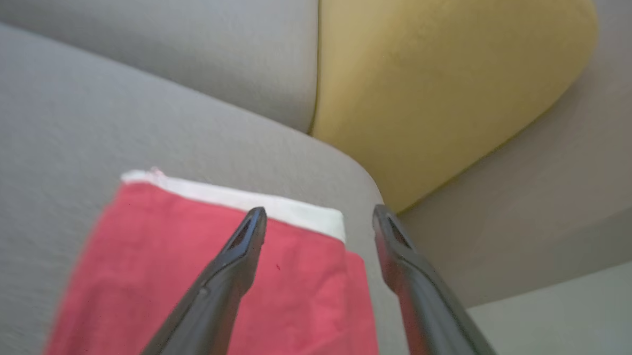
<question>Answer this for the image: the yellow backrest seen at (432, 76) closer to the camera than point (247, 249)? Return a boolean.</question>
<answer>False</answer>
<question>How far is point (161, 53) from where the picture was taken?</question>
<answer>About 39.8 centimetres</answer>
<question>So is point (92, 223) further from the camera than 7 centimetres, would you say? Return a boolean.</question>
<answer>True</answer>
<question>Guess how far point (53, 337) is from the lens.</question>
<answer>About 13.1 centimetres</answer>
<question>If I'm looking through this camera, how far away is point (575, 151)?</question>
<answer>About 39.6 centimetres</answer>
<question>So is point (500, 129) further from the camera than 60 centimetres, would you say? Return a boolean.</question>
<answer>False</answer>
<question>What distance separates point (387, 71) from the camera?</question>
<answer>About 39.6 centimetres</answer>
